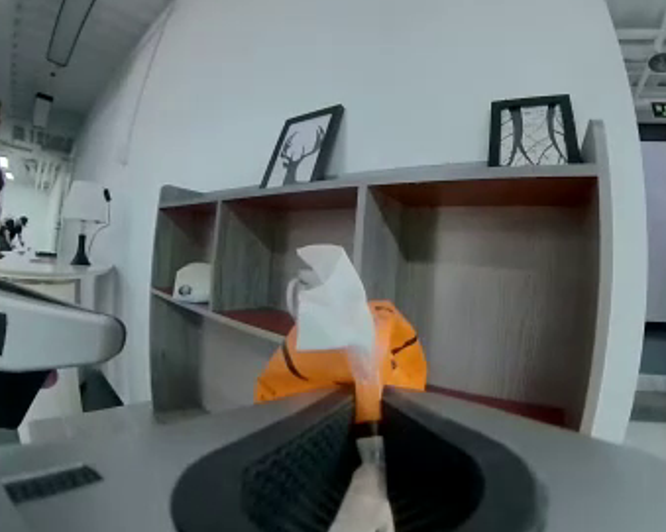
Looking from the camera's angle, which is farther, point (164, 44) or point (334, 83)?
point (164, 44)

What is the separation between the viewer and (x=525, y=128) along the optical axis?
12.23 inches

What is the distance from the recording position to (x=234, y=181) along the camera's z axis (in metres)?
0.732

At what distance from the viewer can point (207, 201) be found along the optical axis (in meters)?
0.550

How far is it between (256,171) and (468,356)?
58.8 centimetres

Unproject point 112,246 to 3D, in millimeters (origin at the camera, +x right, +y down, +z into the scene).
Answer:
(-1191, -88, 1450)

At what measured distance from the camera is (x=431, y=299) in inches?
16.31

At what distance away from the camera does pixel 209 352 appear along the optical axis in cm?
77.5

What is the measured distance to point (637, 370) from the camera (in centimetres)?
23.9

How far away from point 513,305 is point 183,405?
2.833ft

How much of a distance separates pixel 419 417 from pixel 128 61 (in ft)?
10.461

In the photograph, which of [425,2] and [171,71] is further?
[171,71]

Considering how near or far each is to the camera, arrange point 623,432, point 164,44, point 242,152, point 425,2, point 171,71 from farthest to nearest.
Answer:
point 164,44 → point 171,71 → point 242,152 → point 425,2 → point 623,432

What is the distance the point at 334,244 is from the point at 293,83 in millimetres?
415

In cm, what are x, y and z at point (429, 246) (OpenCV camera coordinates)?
(14.1, -2.8, 41.9)

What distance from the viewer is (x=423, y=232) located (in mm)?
425

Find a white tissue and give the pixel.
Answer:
(329, 301)

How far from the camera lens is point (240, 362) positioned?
0.689 meters
